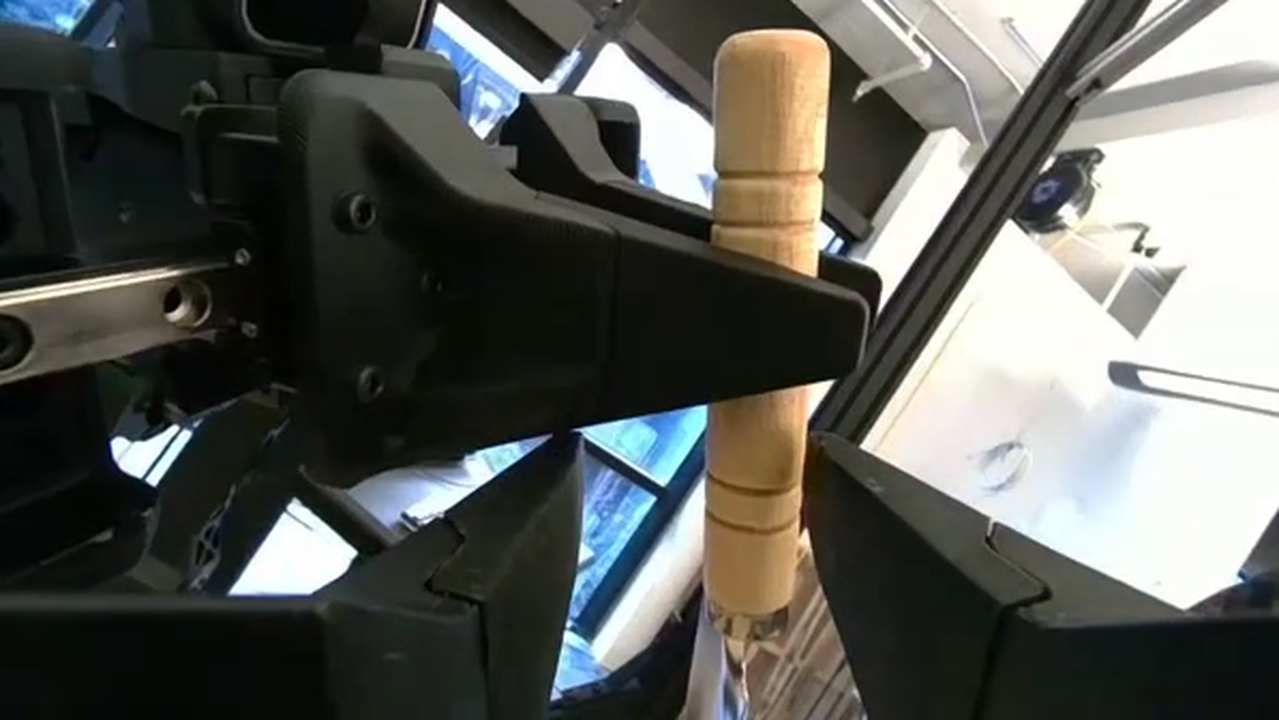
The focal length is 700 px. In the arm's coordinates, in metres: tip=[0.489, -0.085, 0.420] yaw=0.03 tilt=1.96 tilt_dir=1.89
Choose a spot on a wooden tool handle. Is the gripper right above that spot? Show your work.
Wooden tool handle: pixel (772, 63)
Spot straight below the gripper: (691, 462)
Offset right in the picture ≈ -0.024 m (measured in the arm's xy plane; from this camera angle, the point appears right of the landing spot)
Offset up in the picture ≈ -0.020 m (measured in the arm's xy plane; from this camera angle, the point appears above the landing spot)
Picture right, in the arm's axes = (cos(yaw), sin(yaw)) = (cos(0.03), sin(0.03)) = (1.000, 0.030)
Picture up, in the arm's axes = (-sin(yaw), cos(yaw)) = (-0.030, 1.000)
Move = offset right × picture right + offset up × picture up = -0.024 × (1.000, 0.030) + (-0.020) × (-0.030, 1.000) = (-0.023, -0.021) m
New position = tip + move = (0.489, -0.085) + (-0.023, -0.021) = (0.466, -0.106) m
Length of the move = √((-0.023)² + (-0.021)²) = 0.031 m
Lined up (within 0.02 m)? 0.031 ≥ 0.02, so no
